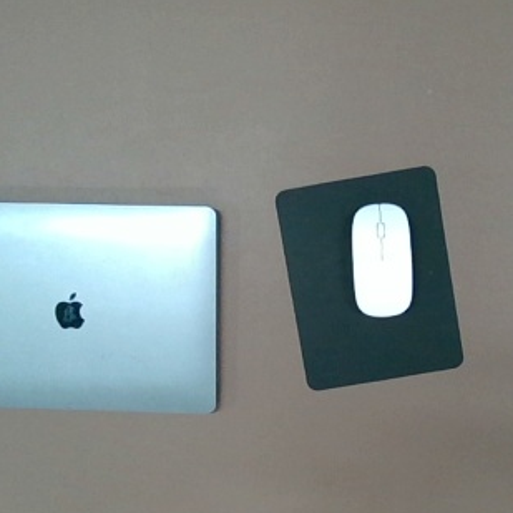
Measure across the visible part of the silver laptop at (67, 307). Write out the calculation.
Physical size: about 21.1 cm
Endpoints: (66, 408), (70, 204)
Size in the image = sqrt((70 - 66)^2 + (408 - 204)^2) = 204 px
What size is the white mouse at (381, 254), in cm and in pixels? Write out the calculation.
Physical size: about 11.2 cm
Endpoints: (379, 205), (385, 316)
Size in the image = sqrt((385 - 379)^2 + (316 - 205)^2) = 111 px
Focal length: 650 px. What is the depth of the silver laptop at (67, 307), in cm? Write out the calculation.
Distance = focal length * physical size / size in the image = 650 * 21.1 / 204 = 67.2 cm
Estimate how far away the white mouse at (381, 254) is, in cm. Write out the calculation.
Distance = focal length * physical size / size in the image = 650 * 11.2 / 111 = 65.6 cm
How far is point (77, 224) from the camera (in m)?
0.65
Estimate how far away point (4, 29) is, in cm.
63.9
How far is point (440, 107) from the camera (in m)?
0.65
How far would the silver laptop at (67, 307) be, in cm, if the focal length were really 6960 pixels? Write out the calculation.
Distance = focal length * physical size / size in the image = 6960 * 21.1 / 204 = 719.9 cm
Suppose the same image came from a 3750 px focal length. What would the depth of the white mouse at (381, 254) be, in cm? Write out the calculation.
Distance = focal length * physical size / size in the image = 3750 * 11.2 / 111 = 378.4 cm
